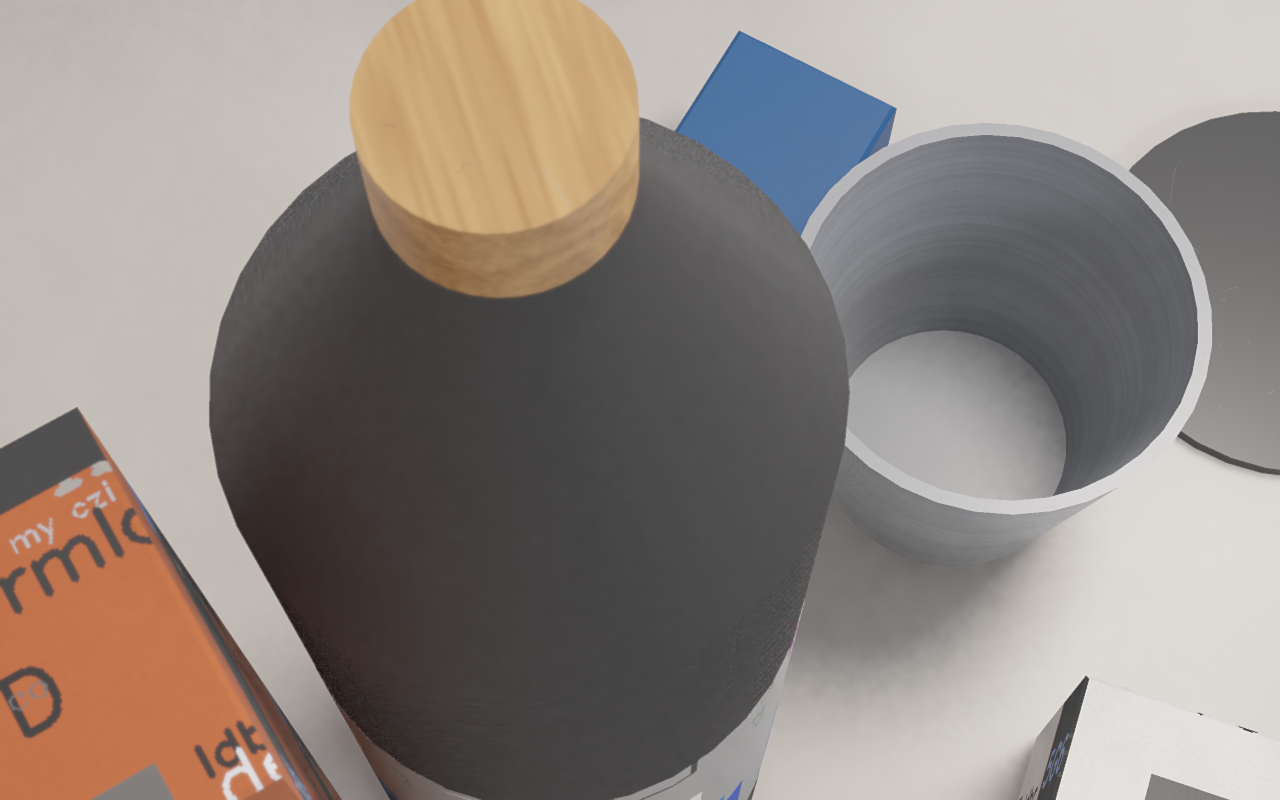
sensor-to-bottle at (533,422) distance	25 cm
closer: pixel (908,507) or the cup at (1003,335)	pixel (908,507)
depth at pixel (1105,324)	51 cm
